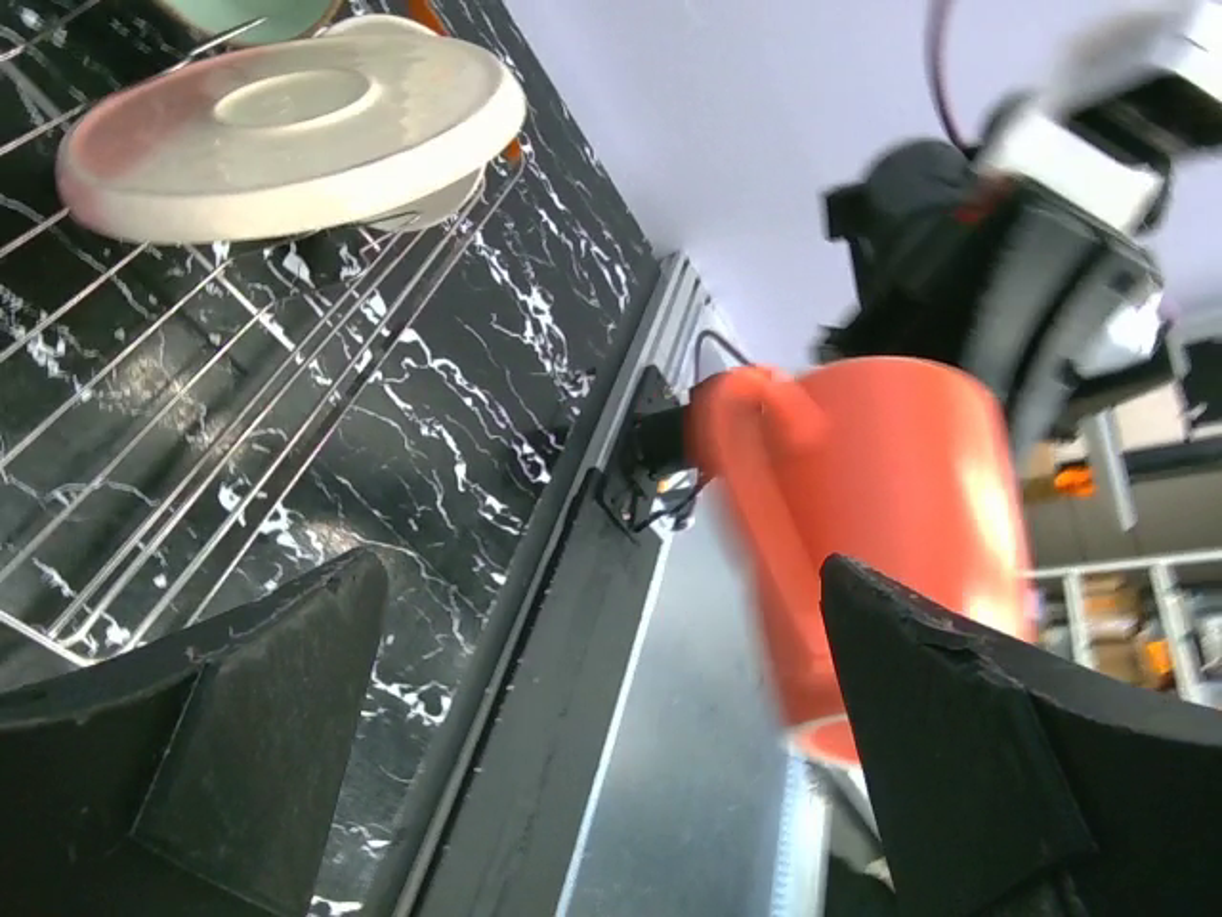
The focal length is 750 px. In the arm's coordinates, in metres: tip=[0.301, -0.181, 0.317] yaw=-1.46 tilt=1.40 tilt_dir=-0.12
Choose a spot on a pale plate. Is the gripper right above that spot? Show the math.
Pale plate: pixel (287, 119)
Where the gripper would land: (40, 676)
Offset right in the image: about -0.014 m (as if seen from straight overhead; perspective puts the point's pixel right of the landing spot)
Offset up in the image: about 0.223 m
Image right, in the arm's axes = (cos(yaw), sin(yaw)) = (cos(-1.46), sin(-1.46)) = (0.111, -0.994)
Image up, in the arm's axes = (-sin(yaw), cos(yaw)) = (0.994, 0.111)
Move = offset right * image right + offset up * image up = -0.014 * (0.111, -0.994) + 0.223 * (0.994, 0.111) = (0.220, 0.039) m
New position = tip + move = (0.301, -0.181) + (0.220, 0.039) = (0.521, -0.142) m
Distance to move = sqrt(0.220^2 + 0.039^2) = 0.223 m
Lined up (within 0.02 m)? 0.223 >= 0.02, so no
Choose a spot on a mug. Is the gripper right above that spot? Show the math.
Mug: pixel (879, 516)
Where the gripper would land: (40, 676)
Offset right in the image: about 0.072 m
Offset up in the image: about 0.023 m
Image right, in the arm's axes = (cos(yaw), sin(yaw)) = (cos(-1.46), sin(-1.46)) = (0.111, -0.994)
Image up, in the arm's axes = (-sin(yaw), cos(yaw)) = (0.994, 0.111)
Move = offset right * image right + offset up * image up = 0.072 * (0.111, -0.994) + 0.023 * (0.994, 0.111) = (0.031, -0.069) m
New position = tip + move = (0.301, -0.181) + (0.031, -0.069) = (0.332, -0.250) m
Distance to move = sqrt(0.031^2 + (-0.069)^2) = 0.076 m
Lined up (within 0.02 m)? 0.076 >= 0.02, so no
